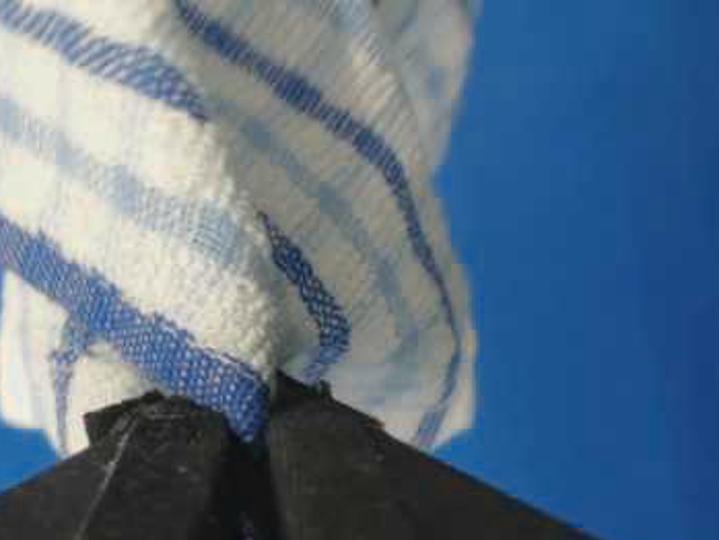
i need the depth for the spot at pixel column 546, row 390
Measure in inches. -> Roughly 16.2 in
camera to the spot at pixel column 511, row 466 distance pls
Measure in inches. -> Roughly 15.8 in
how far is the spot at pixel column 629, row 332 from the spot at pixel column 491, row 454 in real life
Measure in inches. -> Roughly 2.3 in
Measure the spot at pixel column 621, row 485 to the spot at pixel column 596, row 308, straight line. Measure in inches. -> Roughly 2.2 in
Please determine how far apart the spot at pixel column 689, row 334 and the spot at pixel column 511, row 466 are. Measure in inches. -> Roughly 2.8 in
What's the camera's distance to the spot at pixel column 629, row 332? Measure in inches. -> Roughly 16.5 in
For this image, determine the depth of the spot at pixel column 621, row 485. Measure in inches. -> Roughly 16.0 in
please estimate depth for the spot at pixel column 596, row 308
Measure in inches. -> Roughly 16.6 in
